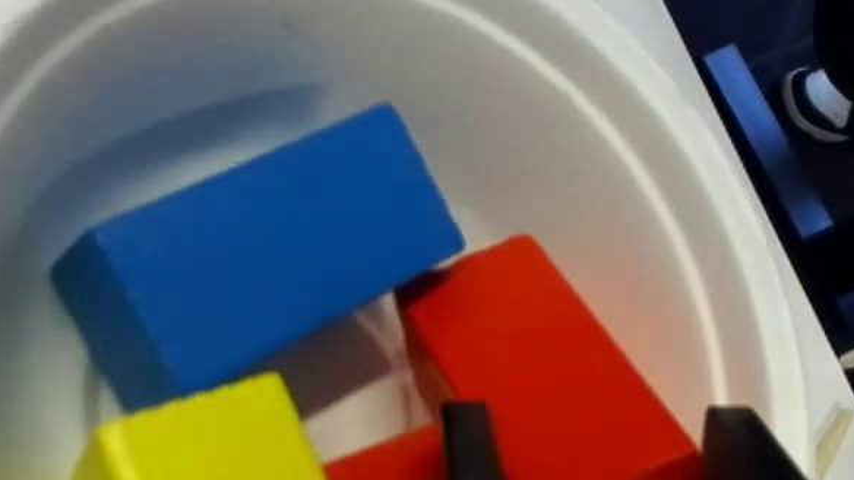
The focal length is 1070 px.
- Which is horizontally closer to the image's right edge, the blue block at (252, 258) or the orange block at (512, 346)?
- the orange block
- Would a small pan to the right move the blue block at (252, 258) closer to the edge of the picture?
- yes
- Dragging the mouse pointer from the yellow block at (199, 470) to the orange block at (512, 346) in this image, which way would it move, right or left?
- right
